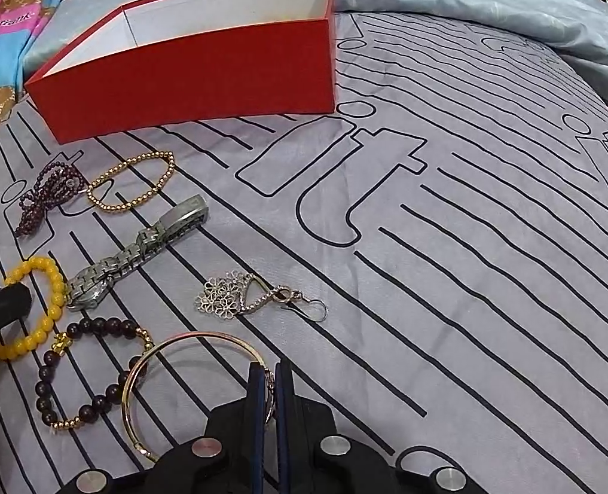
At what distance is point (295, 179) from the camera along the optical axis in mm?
198

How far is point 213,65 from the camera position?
0.205 meters

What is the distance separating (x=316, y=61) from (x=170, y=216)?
0.123m

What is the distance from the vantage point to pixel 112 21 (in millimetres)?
304

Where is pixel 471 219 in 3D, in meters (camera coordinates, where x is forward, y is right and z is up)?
(0.173, 0.085, 0.015)

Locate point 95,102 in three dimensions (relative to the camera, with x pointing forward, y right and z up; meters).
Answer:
(0.225, -0.147, 0.110)

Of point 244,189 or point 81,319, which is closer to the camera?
point 81,319

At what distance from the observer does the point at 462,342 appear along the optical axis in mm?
138

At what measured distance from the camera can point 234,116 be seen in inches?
9.38

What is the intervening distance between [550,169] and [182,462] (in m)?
0.238

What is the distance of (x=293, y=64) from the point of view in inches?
8.03

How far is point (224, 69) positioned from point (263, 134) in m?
0.049

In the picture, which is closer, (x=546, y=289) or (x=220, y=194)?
(x=546, y=289)

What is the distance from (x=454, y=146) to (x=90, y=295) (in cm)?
21.9

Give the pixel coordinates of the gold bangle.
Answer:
(174, 390)

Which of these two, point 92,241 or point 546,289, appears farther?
point 92,241

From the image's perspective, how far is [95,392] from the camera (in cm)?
13.6

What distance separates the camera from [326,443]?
7.4cm
